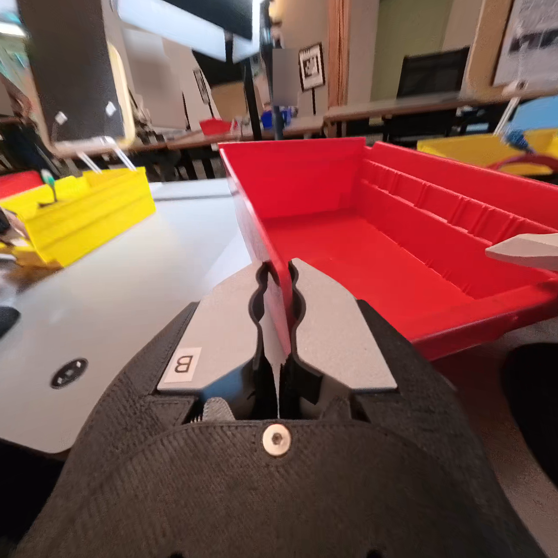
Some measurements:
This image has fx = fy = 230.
Compared with the spot at [531, 251], is the red bin near [377, 256] farther from the camera?
A: Yes
B: No
A

distance from the yellow bin near [90, 208] to the red bin near [377, 256]?
A: 53.7 centimetres
B: 30.6 centimetres
A

distance from the spot at [132, 327] to the pale tabletop near [136, 286]?
A: 9.3 centimetres
B: 5.0 centimetres
C: 2.6 centimetres
A

How far away from the viewer does the yellow bin near [90, 208] sit?
A: 73.1 centimetres
B: 46.4 centimetres
B

what is distance of the pale tabletop near [136, 286] to the camera
A: 24.5 centimetres
B: 36.2 centimetres
C: 16.6 centimetres
D: 11.2 centimetres
B

